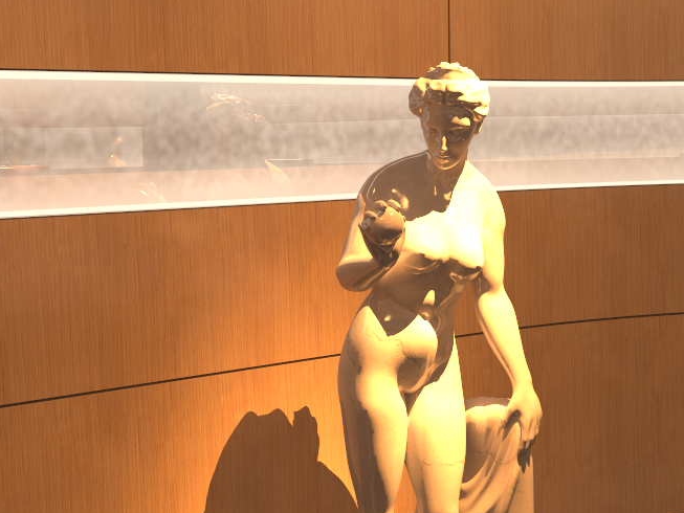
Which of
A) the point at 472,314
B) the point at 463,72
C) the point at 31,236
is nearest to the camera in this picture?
the point at 463,72

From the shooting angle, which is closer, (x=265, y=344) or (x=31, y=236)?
(x=31, y=236)

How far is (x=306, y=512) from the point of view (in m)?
3.10

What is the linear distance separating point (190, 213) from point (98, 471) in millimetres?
798

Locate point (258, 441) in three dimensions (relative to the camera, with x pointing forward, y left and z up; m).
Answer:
(2.98, 0.27, -0.59)

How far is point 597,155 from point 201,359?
1.73 meters

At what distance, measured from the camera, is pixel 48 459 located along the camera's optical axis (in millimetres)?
2626

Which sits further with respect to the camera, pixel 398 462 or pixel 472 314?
pixel 472 314

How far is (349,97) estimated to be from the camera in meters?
3.04

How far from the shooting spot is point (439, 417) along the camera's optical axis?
2.55m

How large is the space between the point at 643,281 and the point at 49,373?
7.52ft

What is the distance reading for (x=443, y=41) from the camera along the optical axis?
3217 millimetres

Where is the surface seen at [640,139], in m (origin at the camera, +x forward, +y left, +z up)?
(3.62, -1.16, 0.45)

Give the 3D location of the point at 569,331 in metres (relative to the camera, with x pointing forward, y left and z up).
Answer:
(3.60, -0.87, -0.29)

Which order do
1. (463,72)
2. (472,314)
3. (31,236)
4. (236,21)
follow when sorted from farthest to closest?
(472,314)
(236,21)
(31,236)
(463,72)

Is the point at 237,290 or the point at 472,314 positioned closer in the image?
the point at 237,290

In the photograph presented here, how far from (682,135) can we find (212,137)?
1940mm

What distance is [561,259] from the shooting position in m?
3.55

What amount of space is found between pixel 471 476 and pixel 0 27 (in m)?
1.80

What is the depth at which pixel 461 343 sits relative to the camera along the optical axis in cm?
338

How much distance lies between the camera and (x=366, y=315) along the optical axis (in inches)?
98.2

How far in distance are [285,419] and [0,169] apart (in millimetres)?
1193

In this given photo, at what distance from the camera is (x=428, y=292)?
2489 millimetres
